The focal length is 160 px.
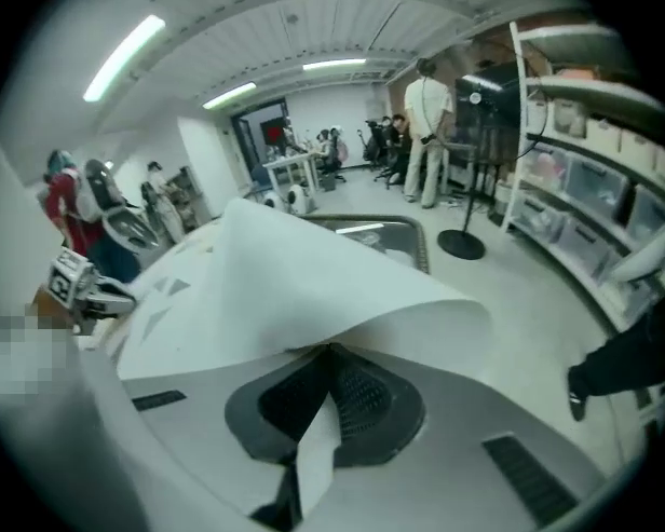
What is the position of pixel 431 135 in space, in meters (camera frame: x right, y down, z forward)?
(0.963, -1.267, 1.172)

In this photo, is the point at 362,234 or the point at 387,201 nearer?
the point at 362,234

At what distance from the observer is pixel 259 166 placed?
2.29 metres

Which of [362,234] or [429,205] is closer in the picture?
[362,234]

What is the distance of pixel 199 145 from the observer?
7.494 feet

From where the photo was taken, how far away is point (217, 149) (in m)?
2.88

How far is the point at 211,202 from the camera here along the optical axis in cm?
277.3

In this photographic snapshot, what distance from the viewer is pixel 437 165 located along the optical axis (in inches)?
54.05

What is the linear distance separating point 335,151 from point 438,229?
255.7 centimetres

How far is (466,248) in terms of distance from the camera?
1.04 m

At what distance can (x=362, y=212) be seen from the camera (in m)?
1.89

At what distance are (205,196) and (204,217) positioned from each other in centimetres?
42.1

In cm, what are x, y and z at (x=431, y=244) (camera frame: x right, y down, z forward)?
(81.4, -17.7, 121.2)

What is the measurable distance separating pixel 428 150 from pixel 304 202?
1.57m

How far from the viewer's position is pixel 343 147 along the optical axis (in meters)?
2.76

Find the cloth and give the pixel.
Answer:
(307, 280)

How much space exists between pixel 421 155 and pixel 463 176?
1146 millimetres
